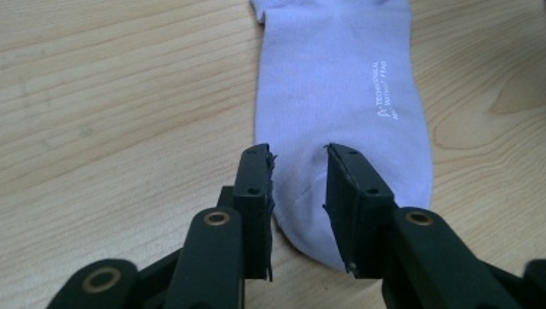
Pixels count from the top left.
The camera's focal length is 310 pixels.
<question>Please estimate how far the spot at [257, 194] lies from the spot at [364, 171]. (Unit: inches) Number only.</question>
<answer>1.1</answer>
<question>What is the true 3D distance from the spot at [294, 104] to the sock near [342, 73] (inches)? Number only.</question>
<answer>1.4</answer>
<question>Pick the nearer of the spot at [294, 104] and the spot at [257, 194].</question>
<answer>spot at [257, 194]</answer>
